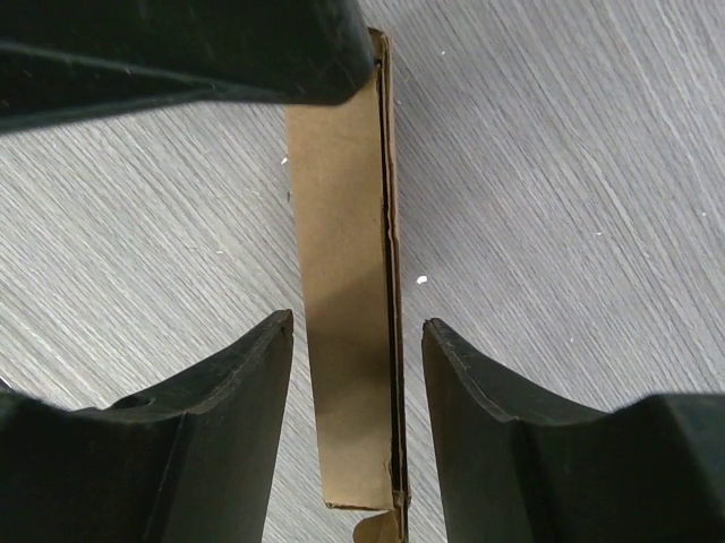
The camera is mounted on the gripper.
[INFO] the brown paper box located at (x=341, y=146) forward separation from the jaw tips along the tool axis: 19 millimeters
